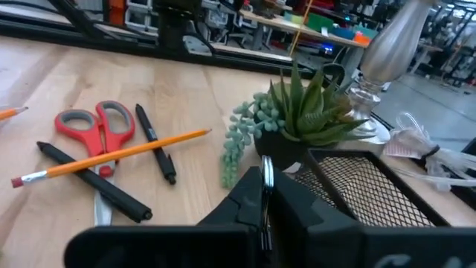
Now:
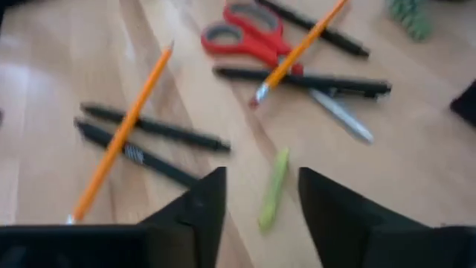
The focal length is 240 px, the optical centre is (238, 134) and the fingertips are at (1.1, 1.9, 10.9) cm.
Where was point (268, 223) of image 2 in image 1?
out of view
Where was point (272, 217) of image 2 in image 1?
out of view
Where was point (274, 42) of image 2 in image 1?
[107, 143]
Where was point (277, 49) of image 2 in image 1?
[105, 148]
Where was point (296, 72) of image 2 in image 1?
[102, 173]
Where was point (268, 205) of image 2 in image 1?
out of view
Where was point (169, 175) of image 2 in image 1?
out of view
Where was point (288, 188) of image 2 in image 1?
out of view
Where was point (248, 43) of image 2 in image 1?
[88, 135]
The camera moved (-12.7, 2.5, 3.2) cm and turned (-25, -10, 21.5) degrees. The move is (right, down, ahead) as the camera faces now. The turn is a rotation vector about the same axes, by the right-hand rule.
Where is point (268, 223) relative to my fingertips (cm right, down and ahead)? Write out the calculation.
Match in image 1: out of view, so can't triangulate
Estimated depth ≈ 13.0 cm
Right of the camera = (x − centre x) × depth / focal length = (268 − 238) × 13.0 / 240 = 1.6 cm
Down from the camera = (y − centre y) × depth / focal length = (223 − 134) × 13.0 / 240 = 4.8 cm
From the fingertips = (right, down, depth) − fingertips = (1.6, 4.8, 13.0) − (1.1, 1.9, 10.9) = (0.5, 2.9, 2.1) cm
Is that point where the fingertips would close? no
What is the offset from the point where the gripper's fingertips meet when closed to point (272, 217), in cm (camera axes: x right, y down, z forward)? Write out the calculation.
Match in image 1: out of view, so can't triangulate
Estimated depth ≈ 13.0 cm
Right of the camera = (x − centre x) × depth / focal length = (272 − 238) × 13.0 / 240 = 1.8 cm
Down from the camera = (y − centre y) × depth / focal length = (217 − 134) × 13.0 / 240 = 4.5 cm
From the fingertips = (right, down, depth) − fingertips = (1.8, 4.5, 13.0) − (1.1, 1.9, 10.9) = (0.7, 2.6, 2.1) cm
Is that point where the fingertips would close? no
